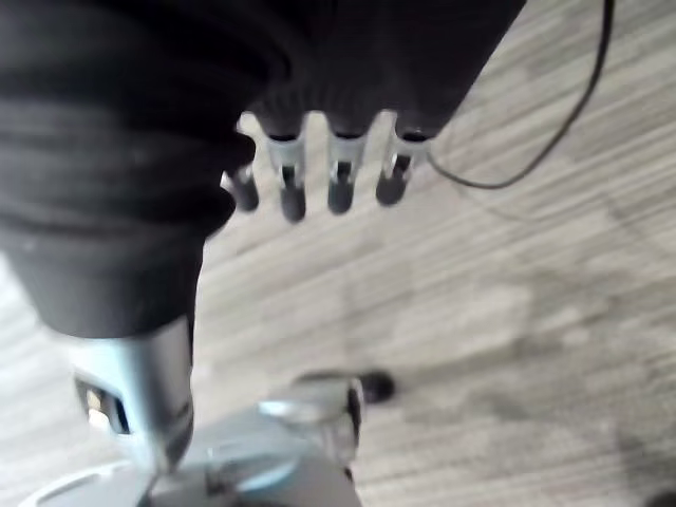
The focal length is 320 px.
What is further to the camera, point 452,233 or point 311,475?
point 452,233

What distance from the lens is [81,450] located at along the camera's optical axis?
0.647m

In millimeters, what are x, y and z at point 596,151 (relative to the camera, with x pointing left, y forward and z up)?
(-406, 483, 174)

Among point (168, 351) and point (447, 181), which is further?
point (447, 181)

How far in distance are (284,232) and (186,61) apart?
1.994 feet

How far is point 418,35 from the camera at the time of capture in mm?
60

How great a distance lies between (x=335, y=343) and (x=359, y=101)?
20.79 inches

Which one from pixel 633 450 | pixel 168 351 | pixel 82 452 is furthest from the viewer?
pixel 82 452

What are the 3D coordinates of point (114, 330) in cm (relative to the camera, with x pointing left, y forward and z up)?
(4.2, 6.2, -1.3)

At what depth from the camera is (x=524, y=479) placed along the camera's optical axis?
459 mm

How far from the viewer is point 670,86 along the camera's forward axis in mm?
460

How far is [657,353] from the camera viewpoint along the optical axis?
0.424m

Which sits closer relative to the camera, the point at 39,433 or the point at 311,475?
the point at 311,475

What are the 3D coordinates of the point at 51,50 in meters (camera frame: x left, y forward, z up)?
(0.032, 0.036, 0.025)

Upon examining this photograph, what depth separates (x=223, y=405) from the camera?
2.078 ft

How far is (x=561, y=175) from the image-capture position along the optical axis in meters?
0.496

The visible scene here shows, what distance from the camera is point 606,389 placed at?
44.1 centimetres

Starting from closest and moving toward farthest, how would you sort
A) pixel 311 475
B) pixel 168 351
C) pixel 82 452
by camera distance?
1. pixel 168 351
2. pixel 311 475
3. pixel 82 452

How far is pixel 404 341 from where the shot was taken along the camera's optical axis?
547mm

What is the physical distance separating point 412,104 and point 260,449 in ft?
0.800

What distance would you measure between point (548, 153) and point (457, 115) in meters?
0.163

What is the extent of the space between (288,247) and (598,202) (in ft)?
1.678

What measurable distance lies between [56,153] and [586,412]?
608 mm
